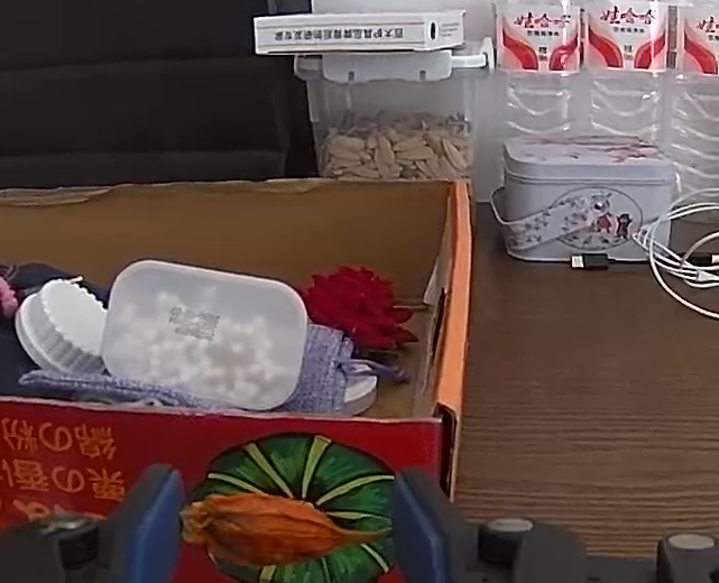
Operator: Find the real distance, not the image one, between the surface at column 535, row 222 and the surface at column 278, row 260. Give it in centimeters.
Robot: Approximately 16.0 cm.
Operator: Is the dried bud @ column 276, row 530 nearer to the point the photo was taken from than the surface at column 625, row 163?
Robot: Yes.
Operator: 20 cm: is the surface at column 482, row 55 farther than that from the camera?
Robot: Yes.
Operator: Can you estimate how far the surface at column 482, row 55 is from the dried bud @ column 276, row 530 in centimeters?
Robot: Approximately 40.1 cm.
